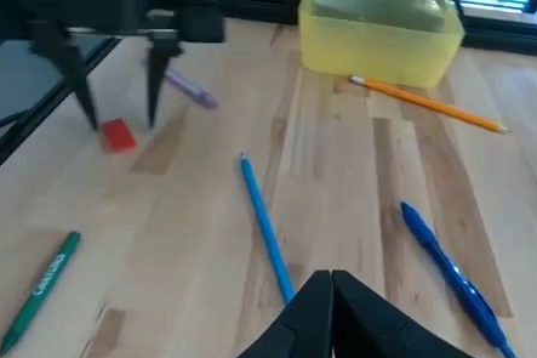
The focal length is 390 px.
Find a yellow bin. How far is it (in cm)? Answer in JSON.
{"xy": [384, 40], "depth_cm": 43.5}
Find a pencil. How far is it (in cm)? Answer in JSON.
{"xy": [371, 84], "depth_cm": 45.8}
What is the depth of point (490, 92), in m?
0.477
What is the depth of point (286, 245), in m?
0.288
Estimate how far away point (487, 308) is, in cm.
26.0
